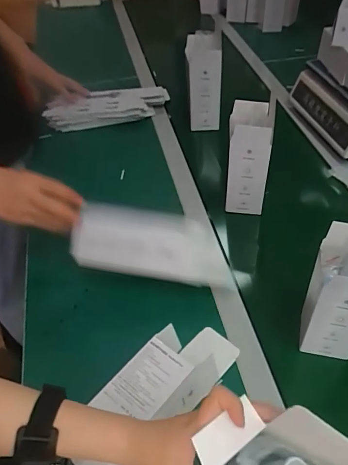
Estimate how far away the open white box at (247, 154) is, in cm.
71.2
